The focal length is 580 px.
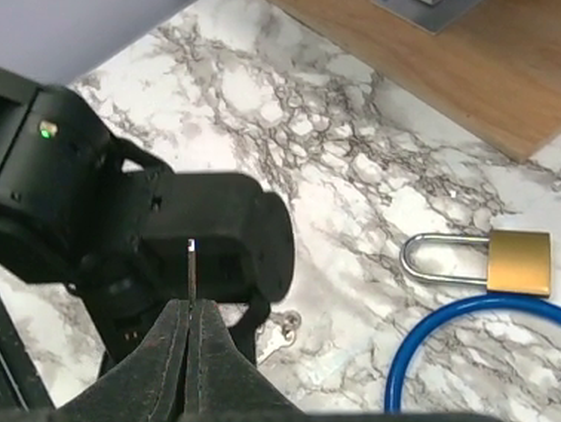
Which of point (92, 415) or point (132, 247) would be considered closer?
point (92, 415)

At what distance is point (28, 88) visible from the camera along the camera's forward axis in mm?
247

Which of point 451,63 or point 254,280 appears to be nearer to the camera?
point 254,280

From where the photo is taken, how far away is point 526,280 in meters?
0.47

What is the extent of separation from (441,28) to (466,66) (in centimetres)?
6.0

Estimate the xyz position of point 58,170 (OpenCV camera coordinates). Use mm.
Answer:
(-94, -17, 241)

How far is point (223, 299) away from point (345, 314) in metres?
0.23

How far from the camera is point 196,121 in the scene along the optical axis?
0.67 meters

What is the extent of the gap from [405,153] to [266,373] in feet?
0.83

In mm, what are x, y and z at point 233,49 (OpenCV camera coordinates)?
(-59, -198, 726)

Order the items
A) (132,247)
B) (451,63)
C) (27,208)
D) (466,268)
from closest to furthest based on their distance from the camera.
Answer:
(27,208) → (132,247) → (466,268) → (451,63)

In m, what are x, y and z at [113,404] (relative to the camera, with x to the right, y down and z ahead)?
(-0.023, 0.027, 0.079)

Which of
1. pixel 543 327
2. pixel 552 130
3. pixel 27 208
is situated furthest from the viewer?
pixel 552 130

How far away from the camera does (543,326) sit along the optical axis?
464mm

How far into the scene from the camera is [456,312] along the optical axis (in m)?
0.47

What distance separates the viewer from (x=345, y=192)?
22.51 inches

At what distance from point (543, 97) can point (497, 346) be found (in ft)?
0.84

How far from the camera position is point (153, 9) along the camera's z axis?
0.83 meters

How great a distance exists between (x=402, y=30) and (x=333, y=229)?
26.2 cm

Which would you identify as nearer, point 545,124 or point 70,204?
point 70,204

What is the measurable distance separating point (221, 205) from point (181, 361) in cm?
16.8

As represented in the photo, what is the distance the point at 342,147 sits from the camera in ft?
1.98

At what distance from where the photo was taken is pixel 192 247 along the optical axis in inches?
10.12
